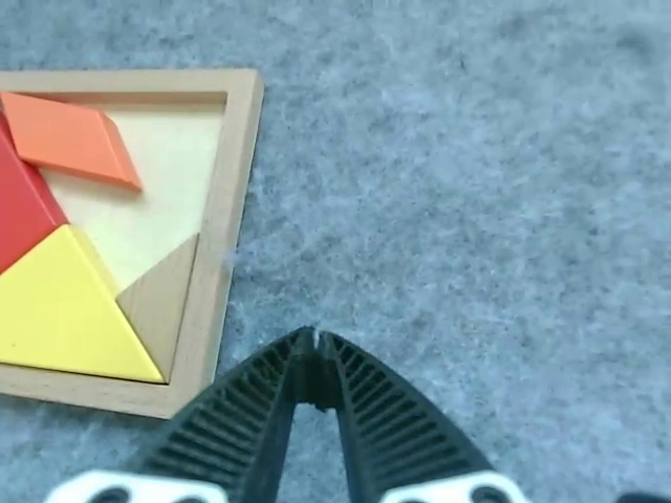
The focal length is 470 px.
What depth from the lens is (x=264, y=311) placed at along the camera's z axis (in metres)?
0.152

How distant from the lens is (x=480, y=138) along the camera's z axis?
0.154 m

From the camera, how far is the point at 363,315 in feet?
0.480

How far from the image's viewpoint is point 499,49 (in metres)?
0.162

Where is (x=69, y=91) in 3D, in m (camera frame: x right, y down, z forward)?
(-0.105, -0.061, 0.179)

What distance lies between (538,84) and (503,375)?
95 mm

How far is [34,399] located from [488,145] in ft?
0.563

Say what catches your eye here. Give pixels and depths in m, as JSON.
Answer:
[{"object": "tray", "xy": [233, 211], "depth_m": 0.157}, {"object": "bench", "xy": [473, 156], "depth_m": 0.153}]

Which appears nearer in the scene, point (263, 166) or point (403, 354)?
point (403, 354)

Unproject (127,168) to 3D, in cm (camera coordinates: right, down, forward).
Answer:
(-7.8, -3.0, 16.8)

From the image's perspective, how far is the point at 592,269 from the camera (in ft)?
0.457

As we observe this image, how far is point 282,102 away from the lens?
0.172 m

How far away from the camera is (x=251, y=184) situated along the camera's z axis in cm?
16.5

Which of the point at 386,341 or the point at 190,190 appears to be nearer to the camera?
the point at 386,341

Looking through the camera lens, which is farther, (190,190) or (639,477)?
(190,190)

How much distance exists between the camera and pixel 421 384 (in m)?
0.138

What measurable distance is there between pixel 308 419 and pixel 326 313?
0.032 metres

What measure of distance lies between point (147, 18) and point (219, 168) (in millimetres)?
85
